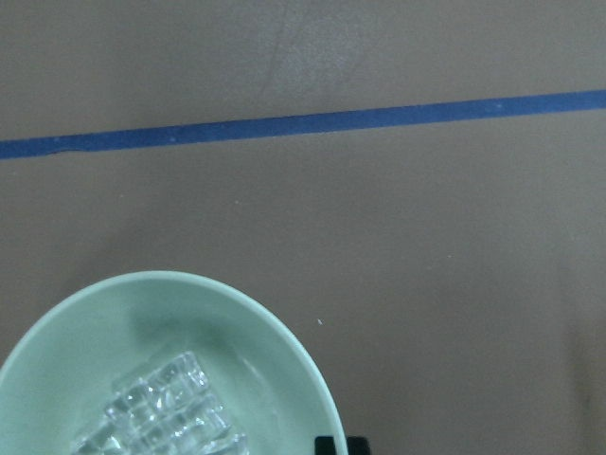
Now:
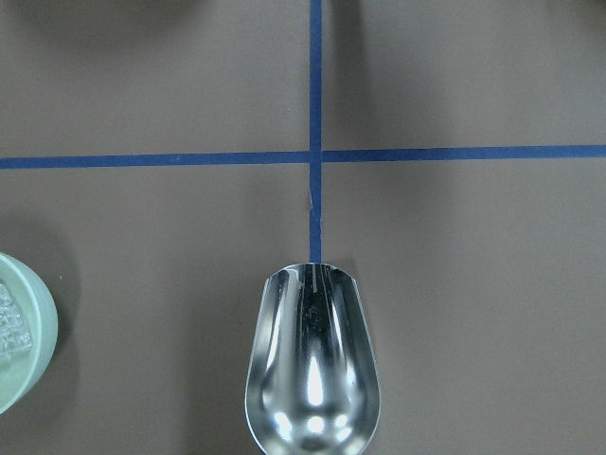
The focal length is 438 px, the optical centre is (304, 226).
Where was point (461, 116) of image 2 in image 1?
out of view
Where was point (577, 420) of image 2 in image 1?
out of view
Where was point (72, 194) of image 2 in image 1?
[326, 177]
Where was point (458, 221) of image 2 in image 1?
out of view
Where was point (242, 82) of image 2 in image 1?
out of view
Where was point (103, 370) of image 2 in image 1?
out of view
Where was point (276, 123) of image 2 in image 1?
out of view
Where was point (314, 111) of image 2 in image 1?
out of view
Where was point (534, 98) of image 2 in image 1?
out of view
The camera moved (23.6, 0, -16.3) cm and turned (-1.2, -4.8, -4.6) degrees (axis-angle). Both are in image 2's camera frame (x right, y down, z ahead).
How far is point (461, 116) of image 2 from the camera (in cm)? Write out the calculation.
Same point in image 1: out of view, so can't triangulate
Depth by eye ≈ 36.4 cm
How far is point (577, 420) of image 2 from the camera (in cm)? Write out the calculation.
Same point in image 1: out of view, so can't triangulate
Depth by eye ≈ 33.9 cm
